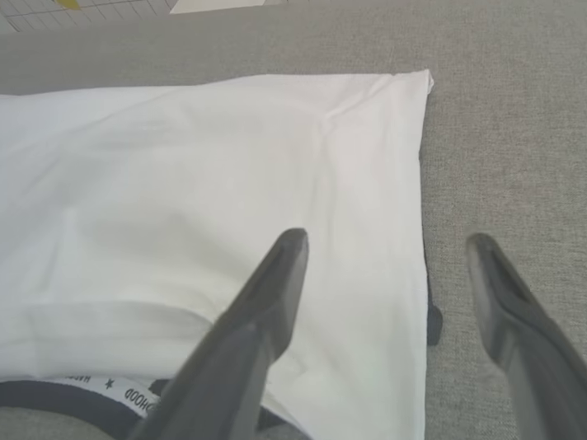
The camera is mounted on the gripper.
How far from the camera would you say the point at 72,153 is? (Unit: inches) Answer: 10.3 inches.
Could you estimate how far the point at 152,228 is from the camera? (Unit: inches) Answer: 8.7 inches.
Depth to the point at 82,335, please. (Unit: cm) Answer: 20.3 centimetres.
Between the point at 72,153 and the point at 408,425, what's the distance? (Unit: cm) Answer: 23.6 centimetres.
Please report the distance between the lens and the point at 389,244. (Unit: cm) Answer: 17.7 centimetres.
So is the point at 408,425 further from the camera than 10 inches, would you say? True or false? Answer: False.
